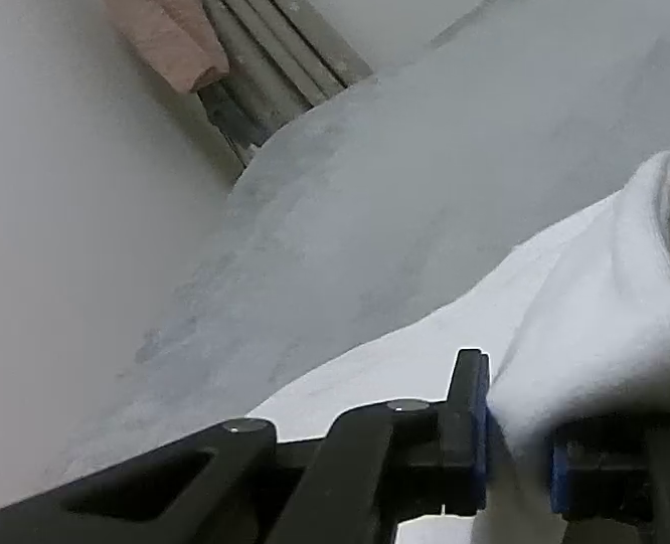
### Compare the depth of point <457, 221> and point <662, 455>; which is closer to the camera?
point <662, 455>

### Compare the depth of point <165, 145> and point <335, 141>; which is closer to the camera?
point <335, 141>

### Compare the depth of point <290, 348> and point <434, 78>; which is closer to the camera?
point <290, 348>

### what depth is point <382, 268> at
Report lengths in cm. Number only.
54.2

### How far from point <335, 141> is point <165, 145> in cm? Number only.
147.6

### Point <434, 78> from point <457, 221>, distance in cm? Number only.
52.5

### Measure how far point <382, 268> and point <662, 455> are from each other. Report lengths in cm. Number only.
45.9

